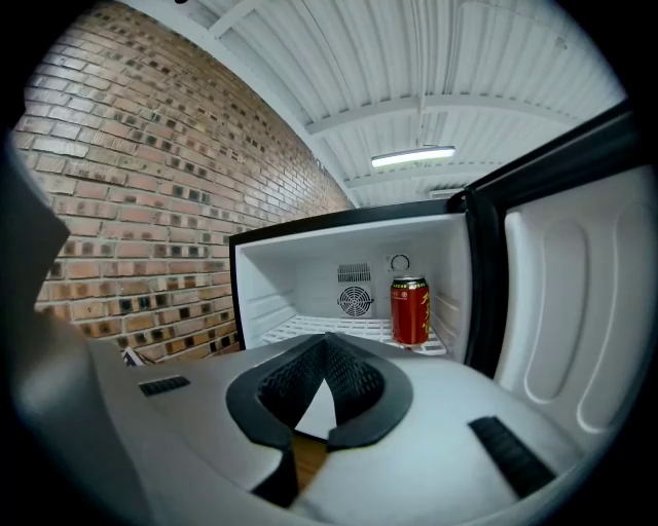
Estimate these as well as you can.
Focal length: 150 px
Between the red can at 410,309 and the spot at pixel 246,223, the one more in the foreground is the red can at 410,309.
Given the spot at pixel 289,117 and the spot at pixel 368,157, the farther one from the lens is the spot at pixel 368,157.
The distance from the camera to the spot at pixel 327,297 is 42.2 centimeters.
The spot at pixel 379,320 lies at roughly 35.3 centimeters from the camera.
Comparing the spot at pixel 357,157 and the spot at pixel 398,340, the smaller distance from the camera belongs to the spot at pixel 398,340.
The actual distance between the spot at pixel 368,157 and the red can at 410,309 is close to 268.2 centimeters.
